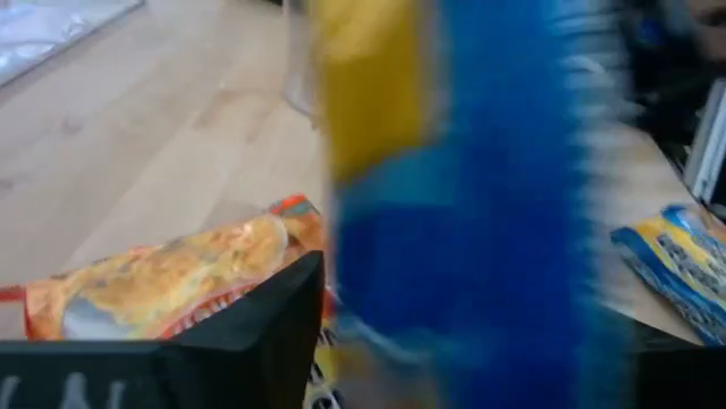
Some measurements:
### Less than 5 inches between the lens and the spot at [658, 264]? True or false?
False

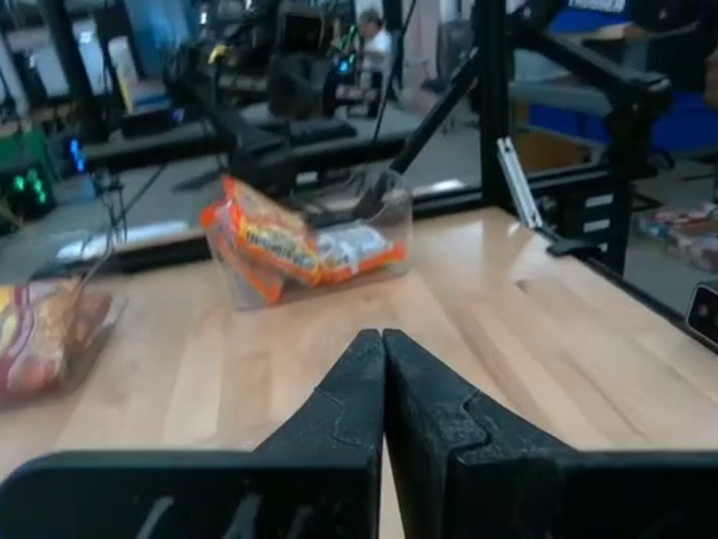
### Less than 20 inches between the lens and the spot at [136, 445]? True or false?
True

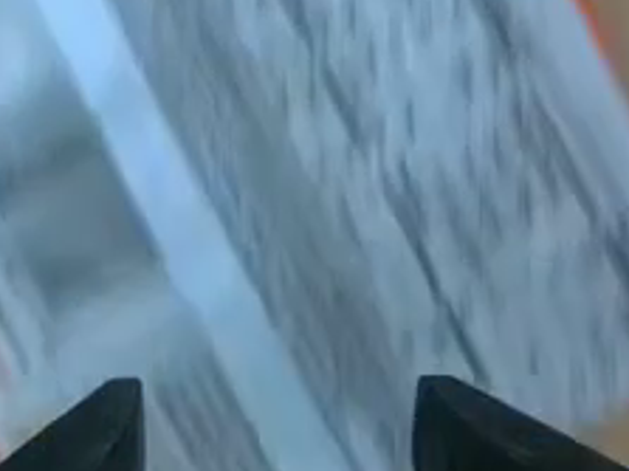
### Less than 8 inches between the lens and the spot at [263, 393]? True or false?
True

